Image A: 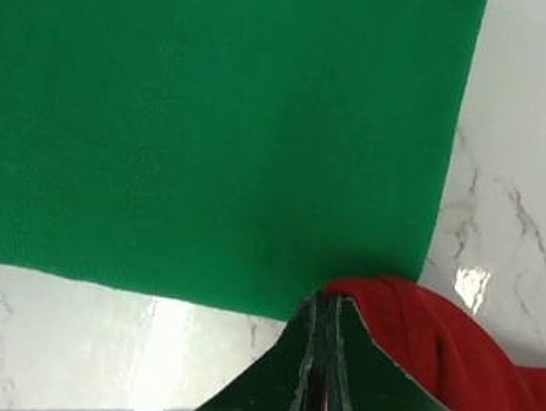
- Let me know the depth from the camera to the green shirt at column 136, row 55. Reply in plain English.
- The distance from the camera to the green shirt at column 136, row 55 is 14.6 centimetres.
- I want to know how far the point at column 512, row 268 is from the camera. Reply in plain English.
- The point at column 512, row 268 sits 19.2 centimetres from the camera.
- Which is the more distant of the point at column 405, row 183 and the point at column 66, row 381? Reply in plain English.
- When the point at column 405, row 183 and the point at column 66, row 381 are compared by camera distance, the farther is the point at column 66, row 381.
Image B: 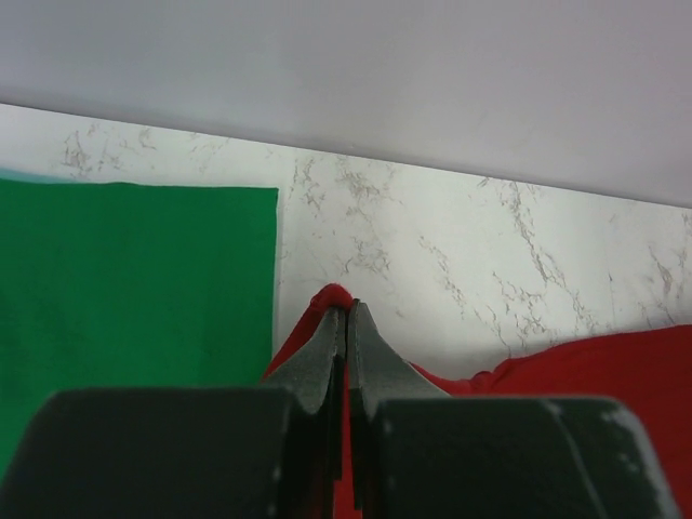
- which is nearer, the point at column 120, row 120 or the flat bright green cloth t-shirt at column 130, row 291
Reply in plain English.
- Out of the point at column 120, row 120 and the flat bright green cloth t-shirt at column 130, row 291, closest to the camera is the flat bright green cloth t-shirt at column 130, row 291.
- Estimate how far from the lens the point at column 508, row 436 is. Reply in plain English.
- Measured from the camera, the point at column 508, row 436 is 3.2 centimetres away.
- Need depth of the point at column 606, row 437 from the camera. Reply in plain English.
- The point at column 606, row 437 is at a depth of 3.2 centimetres.
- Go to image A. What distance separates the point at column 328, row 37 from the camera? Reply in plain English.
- The distance from the camera to the point at column 328, row 37 is 14.8 centimetres.
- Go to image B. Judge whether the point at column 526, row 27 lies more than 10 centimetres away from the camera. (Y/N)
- Y
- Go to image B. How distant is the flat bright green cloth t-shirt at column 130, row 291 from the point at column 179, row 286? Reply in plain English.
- The vector from the point at column 179, row 286 to the flat bright green cloth t-shirt at column 130, row 291 has a length of 3.2 centimetres.
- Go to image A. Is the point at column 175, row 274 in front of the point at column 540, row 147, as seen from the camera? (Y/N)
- Y
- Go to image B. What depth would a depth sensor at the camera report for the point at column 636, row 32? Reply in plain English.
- The range from the camera to the point at column 636, row 32 is 25.0 centimetres.
